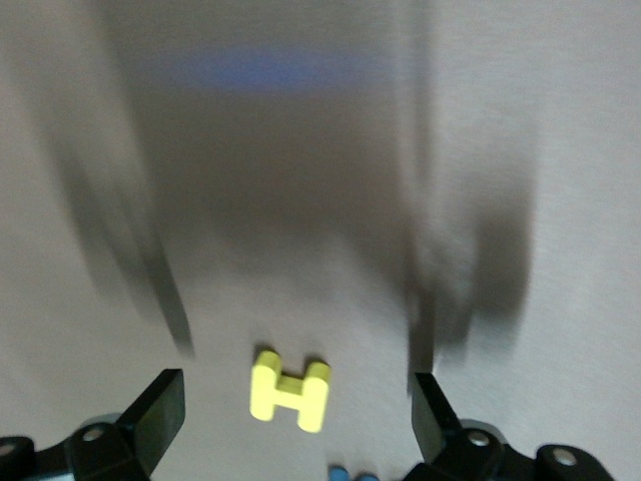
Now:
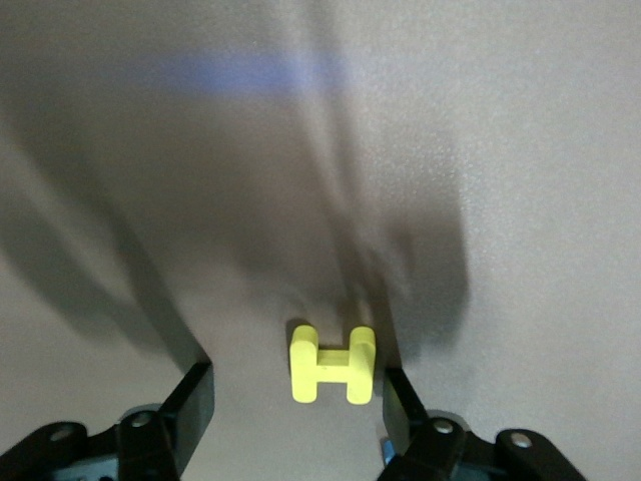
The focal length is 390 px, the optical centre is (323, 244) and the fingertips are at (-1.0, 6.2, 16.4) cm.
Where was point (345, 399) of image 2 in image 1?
[296, 424]
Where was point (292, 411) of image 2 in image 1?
[251, 426]
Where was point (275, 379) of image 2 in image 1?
[239, 393]
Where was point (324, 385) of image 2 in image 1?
[279, 408]
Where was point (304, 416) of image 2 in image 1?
[261, 432]
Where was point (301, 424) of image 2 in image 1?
[258, 438]
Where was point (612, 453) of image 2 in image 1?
out of view
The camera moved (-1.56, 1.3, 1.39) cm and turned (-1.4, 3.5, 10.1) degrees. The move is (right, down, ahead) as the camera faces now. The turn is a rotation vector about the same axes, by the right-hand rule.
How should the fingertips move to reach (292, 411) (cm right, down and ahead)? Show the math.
Same point in image 1: (251, 426)
Lens distortion: small
Corrected for the turn = (251, 426) rotated by (1.4, -3.5, -10.1) degrees = (260, 428)
Disparity in x = 260 − 292 = -32 px
Pixels from centre = 260 − 323 = -63 px
Depth = (focal length × move right − pixels from centre × move ahead) / disparity = (390 × (-1.56) − (-63) × 1.39) / (-32) = (-608.4 − (-87.57)) / (-32) = -520.83 / (-32) = 16.3 cm
Right of the camera = (x − centre x) × depth / focal length = (292 − 323) × 16.3 / 390 = -1.3 cm
Down from the camera = (y − centre y) × depth / focal length = (411 − 244) × 16.3 / 390 = 7.0 cm
From the fingertips = (right, down, depth) − fingertips = (-1.3, 7.0, 16.3) − (-1.0, 6.2, 16.4) = (-0.3, 0.8, -0.1) cm
Would the fingertips close on that exact spot? yes
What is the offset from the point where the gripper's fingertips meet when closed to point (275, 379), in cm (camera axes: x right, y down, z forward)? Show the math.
Same point in image 1: (239, 393)
Lens distortion: small
Corrected for the turn = (239, 393) rotated by (1.4, -3.5, -10.1) degrees = (242, 399)
Disparity in x = 242 − 275 = -33 px
Pixels from centre = 242 − 323 = -81 px
Depth = (focal length × move right − pixels from centre × move ahead) / disparity = (390 × (-1.56) − (-81) × 1.39) / (-33) = (-608.4 − (-112.59)) / (-33) = -495.81 / (-33) = 15.0 cm
Right of the camera = (x − centre x) × depth / focal length = (275 − 323) × 15.0 / 390 = -1.8 cm
Down from the camera = (y − centre y) × depth / focal length = (379 − 244) × 15.0 / 390 = 5.2 cm
From the fingertips = (right, down, depth) − fingertips = (-1.8, 5.2, 15.0) − (-1.0, 6.2, 16.4) = (-0.8, -1.0, -1.4) cm
Would the fingertips close on that exact spot? maybe
